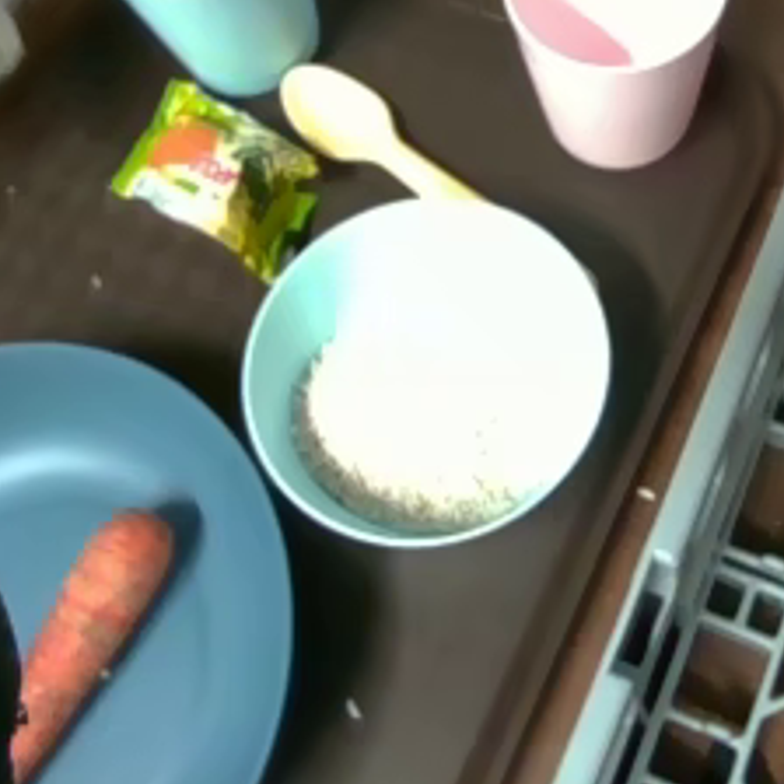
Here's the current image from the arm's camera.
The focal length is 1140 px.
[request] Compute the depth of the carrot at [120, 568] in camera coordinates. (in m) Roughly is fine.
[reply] The carrot at [120, 568] sits about 0.37 metres away.
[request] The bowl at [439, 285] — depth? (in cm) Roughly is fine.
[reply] About 41 centimetres.
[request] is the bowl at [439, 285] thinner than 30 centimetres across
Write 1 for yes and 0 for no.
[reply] 1
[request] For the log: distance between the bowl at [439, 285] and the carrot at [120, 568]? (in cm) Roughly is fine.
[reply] 14 centimetres
